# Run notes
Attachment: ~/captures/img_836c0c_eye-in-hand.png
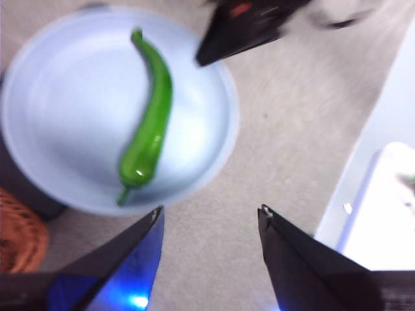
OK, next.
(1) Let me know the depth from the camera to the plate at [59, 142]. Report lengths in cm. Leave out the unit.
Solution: 26.3
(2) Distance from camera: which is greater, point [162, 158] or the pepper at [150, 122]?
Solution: point [162, 158]
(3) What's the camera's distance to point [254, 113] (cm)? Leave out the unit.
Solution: 39.3
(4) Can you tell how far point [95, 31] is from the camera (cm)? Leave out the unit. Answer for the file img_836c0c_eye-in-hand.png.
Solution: 27.6
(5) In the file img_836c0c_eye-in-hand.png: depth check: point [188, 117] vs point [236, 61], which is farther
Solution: point [236, 61]
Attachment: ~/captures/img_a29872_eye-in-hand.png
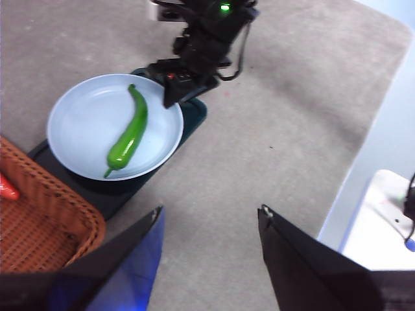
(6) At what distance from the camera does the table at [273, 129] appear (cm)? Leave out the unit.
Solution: 50.6
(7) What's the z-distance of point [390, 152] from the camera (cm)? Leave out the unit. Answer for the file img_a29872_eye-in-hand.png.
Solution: 50.8
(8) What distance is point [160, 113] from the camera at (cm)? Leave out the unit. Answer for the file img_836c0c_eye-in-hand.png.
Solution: 26.4
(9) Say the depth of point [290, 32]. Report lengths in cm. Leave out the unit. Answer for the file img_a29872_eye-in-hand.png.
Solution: 63.7
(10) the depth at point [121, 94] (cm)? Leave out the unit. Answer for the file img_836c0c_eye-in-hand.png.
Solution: 28.3
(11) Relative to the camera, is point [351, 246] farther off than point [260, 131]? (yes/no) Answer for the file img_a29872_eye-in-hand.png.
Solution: No
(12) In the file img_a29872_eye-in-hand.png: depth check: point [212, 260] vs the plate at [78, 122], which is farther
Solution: plate at [78, 122]
